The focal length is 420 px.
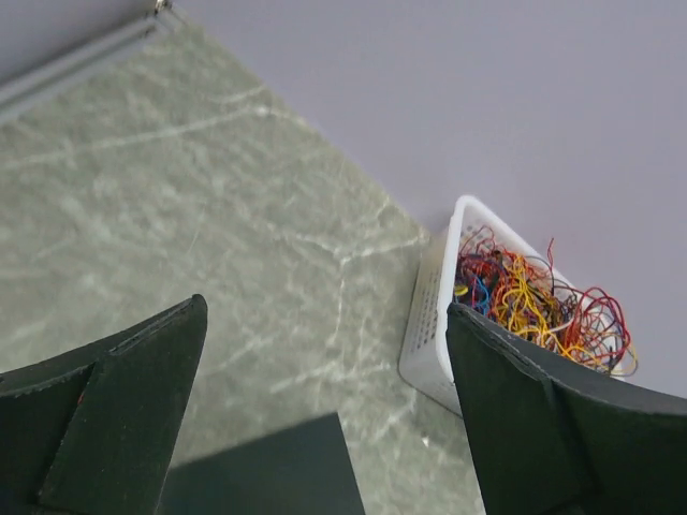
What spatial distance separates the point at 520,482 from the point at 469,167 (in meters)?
0.501

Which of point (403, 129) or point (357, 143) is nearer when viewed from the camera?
point (403, 129)

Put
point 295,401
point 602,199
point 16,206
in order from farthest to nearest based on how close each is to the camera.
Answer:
1. point 602,199
2. point 295,401
3. point 16,206

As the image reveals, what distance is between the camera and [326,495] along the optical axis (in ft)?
1.135

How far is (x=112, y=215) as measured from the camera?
14.30 inches

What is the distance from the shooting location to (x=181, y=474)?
29.1 centimetres

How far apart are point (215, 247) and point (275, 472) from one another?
0.210 m

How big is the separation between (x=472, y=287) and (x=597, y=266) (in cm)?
21.8

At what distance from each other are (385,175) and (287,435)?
1.236 ft

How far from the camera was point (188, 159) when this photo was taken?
1.425 feet

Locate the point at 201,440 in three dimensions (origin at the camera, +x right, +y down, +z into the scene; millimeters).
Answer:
(-112, 143, 331)

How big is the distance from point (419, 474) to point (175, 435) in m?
0.385

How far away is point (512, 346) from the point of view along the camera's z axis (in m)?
0.101

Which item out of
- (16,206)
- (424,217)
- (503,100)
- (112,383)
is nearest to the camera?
(112,383)

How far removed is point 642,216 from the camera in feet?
1.676

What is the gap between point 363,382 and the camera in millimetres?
449

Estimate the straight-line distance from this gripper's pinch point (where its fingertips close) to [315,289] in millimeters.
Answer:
314

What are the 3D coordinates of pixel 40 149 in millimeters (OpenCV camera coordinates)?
(-254, -93, 349)

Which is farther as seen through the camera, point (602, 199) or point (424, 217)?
point (424, 217)

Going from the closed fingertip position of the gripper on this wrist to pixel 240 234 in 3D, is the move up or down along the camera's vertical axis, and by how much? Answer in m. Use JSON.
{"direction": "up", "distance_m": 0.044}

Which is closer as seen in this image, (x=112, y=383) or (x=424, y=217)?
(x=112, y=383)

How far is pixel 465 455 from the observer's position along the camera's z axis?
0.493m

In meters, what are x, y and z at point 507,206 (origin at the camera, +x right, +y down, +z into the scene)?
(0.222, -0.072, 0.564)

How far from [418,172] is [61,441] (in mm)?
544

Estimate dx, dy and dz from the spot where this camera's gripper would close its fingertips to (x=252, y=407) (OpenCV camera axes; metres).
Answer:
(-0.072, 0.111, 0.217)

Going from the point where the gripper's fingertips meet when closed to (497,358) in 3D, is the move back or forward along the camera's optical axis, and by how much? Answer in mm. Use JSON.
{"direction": "back", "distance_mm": 48}

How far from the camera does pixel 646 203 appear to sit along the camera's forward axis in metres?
0.498
